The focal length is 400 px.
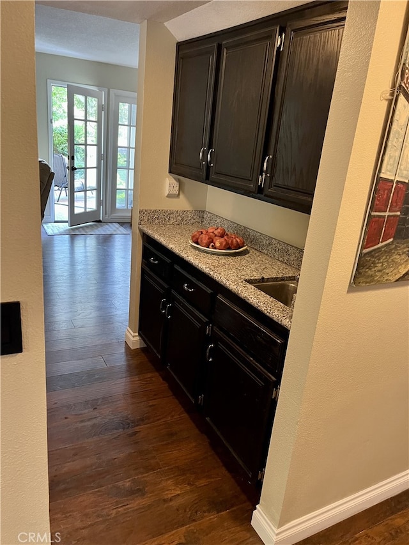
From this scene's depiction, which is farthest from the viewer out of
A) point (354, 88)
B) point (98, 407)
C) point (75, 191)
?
point (75, 191)

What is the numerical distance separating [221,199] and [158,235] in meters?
0.59

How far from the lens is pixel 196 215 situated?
2998 millimetres

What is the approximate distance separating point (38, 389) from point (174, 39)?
7.80 feet

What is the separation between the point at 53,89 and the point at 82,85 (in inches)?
20.8

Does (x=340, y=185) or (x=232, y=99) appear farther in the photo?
(x=232, y=99)

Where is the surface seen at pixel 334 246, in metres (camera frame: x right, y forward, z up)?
(0.40, 1.25, 0.08)

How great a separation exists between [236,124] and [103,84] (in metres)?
4.84

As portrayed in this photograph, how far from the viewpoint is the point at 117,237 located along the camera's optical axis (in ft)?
19.6

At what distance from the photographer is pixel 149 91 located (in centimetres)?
256

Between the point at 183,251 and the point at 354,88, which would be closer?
the point at 354,88

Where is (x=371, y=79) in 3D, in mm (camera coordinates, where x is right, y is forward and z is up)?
(455, 1096, 525)

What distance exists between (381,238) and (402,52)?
0.54 m

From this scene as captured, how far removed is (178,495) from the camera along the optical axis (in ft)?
5.97

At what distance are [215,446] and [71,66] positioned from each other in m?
5.77

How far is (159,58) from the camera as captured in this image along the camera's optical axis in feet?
8.29

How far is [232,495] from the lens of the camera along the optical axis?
1.85 metres

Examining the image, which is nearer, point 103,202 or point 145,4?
point 145,4

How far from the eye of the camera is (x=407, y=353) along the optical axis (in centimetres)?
164

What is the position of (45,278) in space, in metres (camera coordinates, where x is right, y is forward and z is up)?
(-1.65, 4.16, -0.06)

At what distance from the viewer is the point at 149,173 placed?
272cm

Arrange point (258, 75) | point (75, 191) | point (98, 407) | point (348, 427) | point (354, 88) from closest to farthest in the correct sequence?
point (354, 88)
point (348, 427)
point (258, 75)
point (98, 407)
point (75, 191)

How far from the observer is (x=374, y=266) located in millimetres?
1347
